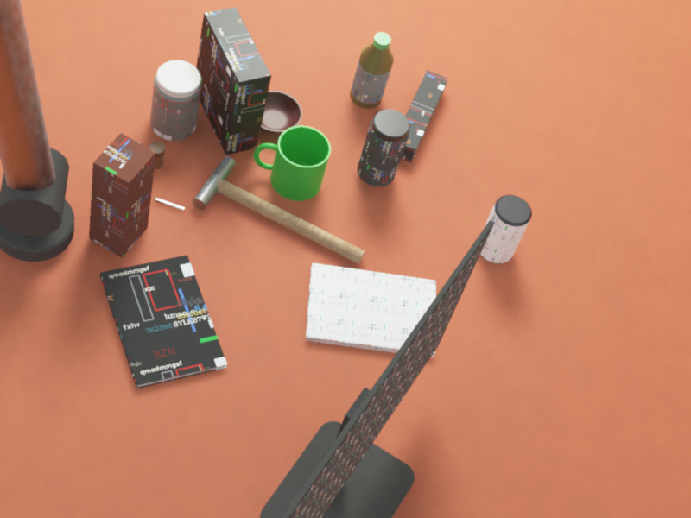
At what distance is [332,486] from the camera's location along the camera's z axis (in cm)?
192.8

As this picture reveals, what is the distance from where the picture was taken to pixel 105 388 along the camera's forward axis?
2199 mm

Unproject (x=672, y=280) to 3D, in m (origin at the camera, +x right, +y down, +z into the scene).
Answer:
(0.585, 0.038, 2.525)

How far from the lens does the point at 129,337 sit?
2245 mm

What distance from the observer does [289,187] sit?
244.5cm

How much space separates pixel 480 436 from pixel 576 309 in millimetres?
323

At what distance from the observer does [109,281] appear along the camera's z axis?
7.536 ft

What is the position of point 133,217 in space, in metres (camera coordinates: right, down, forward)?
(-0.343, -0.066, 2.283)

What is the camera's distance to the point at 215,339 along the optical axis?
2272mm

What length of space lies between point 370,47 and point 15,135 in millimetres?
724

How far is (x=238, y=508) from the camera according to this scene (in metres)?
2.126

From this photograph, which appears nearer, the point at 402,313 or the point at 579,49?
the point at 402,313

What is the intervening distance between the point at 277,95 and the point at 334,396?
2.012ft

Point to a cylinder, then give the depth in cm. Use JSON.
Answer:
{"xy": [161, 153], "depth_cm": 242.2}

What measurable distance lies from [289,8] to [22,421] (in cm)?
101.6

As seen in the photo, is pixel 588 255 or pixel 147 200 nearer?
pixel 147 200

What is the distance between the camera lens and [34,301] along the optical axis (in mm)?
2264

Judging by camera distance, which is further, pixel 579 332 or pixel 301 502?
pixel 579 332
